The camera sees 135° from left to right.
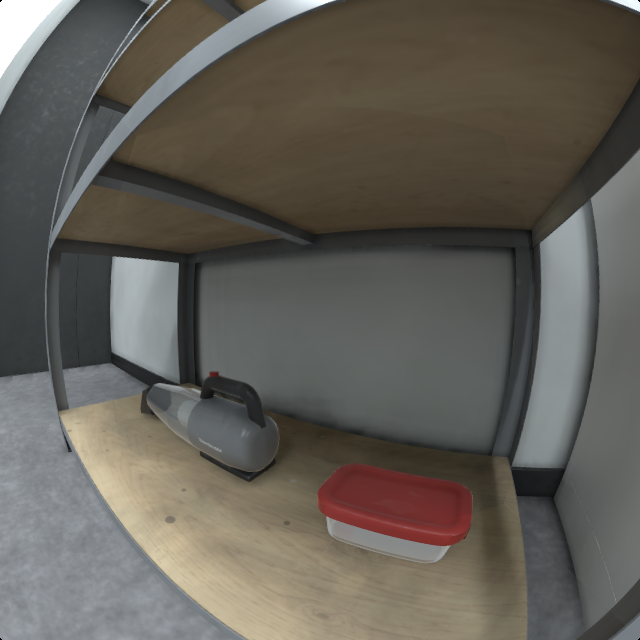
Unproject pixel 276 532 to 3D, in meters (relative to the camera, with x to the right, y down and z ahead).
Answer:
(-0.052, 0.253, 0.252)

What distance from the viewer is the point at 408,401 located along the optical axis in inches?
19.59

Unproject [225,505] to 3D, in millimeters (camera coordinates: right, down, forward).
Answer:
(-126, 248, 289)

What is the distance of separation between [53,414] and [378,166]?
107.9 cm

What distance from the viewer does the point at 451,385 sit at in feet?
1.499

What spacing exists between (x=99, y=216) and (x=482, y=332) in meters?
0.710

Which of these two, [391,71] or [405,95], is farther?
[405,95]

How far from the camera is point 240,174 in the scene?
27.1 centimetres

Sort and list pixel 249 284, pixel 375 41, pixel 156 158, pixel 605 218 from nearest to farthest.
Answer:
1. pixel 375 41
2. pixel 156 158
3. pixel 605 218
4. pixel 249 284

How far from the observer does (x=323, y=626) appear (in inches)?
4.92

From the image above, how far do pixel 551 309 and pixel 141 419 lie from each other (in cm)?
86.2

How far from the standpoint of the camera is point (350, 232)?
1.706ft

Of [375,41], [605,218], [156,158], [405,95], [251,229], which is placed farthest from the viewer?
[251,229]

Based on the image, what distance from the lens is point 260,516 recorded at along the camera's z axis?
0.278 m

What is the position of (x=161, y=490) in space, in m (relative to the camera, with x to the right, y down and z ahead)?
(-0.227, 0.244, 0.290)

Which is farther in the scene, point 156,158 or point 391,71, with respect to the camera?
point 156,158

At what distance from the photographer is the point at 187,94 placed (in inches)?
4.99

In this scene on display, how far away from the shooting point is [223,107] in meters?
0.149

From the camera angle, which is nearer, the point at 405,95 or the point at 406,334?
the point at 405,95

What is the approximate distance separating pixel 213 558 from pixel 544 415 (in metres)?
0.565

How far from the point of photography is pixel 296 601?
0.154 m

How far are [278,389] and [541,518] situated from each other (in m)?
0.657

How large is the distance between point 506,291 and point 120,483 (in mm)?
704
